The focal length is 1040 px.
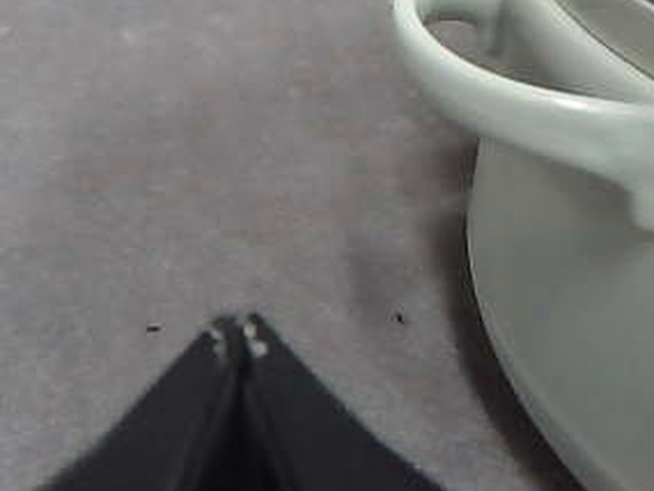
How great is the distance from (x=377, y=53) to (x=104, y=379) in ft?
0.701

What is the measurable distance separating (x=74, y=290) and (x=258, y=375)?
22.7 cm

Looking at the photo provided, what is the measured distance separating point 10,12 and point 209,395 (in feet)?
1.365

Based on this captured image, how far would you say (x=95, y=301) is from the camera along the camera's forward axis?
324mm

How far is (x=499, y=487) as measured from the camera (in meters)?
0.275

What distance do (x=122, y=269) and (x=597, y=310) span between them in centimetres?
16.8

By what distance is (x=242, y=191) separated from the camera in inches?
14.58

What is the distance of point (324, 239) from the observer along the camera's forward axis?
351mm

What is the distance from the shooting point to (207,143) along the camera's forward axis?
39.4cm

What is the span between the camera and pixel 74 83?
1.399 feet

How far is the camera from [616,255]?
20.8 cm

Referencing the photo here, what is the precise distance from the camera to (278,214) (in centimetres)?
36.0

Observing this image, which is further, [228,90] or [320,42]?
[320,42]

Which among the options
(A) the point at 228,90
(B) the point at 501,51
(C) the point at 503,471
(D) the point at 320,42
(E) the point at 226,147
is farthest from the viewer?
(D) the point at 320,42

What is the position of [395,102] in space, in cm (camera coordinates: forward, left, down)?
(41.8, -2.8, -5.8)

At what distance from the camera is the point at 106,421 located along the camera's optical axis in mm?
287

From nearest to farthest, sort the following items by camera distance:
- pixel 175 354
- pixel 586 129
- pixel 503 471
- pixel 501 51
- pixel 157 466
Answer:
1. pixel 157 466
2. pixel 586 129
3. pixel 501 51
4. pixel 503 471
5. pixel 175 354

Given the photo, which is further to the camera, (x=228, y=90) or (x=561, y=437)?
(x=228, y=90)

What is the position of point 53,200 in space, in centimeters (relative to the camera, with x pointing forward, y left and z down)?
(36.3, 9.7, -1.6)

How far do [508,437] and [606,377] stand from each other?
0.068 meters

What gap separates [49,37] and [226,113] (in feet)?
0.354

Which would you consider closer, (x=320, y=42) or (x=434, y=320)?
(x=434, y=320)

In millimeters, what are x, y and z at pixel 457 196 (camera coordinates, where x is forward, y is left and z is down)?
(370, -46, -18)
